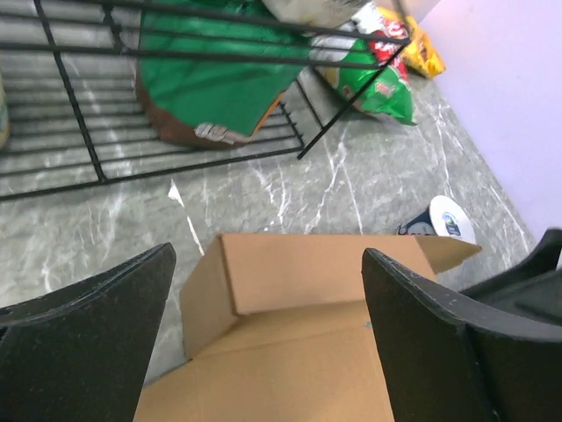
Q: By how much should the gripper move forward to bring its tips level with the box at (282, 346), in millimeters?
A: 16
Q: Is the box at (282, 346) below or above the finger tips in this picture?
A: below
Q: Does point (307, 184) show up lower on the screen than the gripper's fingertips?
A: no
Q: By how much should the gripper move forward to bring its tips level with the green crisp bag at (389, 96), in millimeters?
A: 302
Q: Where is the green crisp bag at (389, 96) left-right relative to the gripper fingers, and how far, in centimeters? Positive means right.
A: 14
